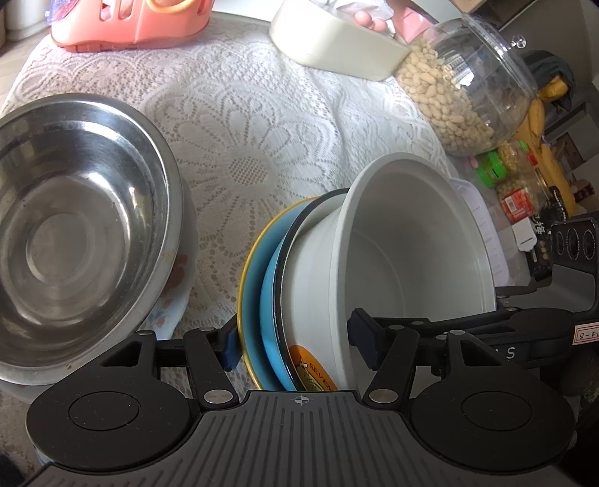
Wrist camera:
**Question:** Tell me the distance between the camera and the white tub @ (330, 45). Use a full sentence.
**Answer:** The distance between the lens and the white tub @ (330, 45) is 302 mm.

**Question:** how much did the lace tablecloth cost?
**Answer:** i can't tell its price from a photo.

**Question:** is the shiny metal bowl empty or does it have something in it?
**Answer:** it's empty.

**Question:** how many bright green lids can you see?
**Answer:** just one

